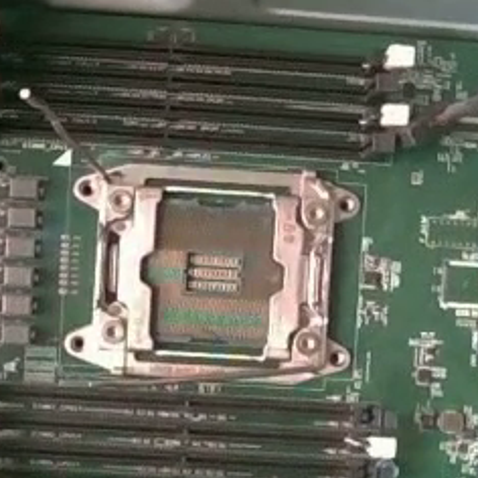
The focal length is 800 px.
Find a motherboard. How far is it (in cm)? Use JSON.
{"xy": [167, 316], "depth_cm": 28.9}
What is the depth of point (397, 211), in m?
0.293
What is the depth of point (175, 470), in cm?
29.2
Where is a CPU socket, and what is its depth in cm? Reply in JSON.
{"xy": [211, 286], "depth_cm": 29.0}
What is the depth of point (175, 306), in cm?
28.9
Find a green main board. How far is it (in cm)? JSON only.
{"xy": [450, 250], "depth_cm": 29.4}
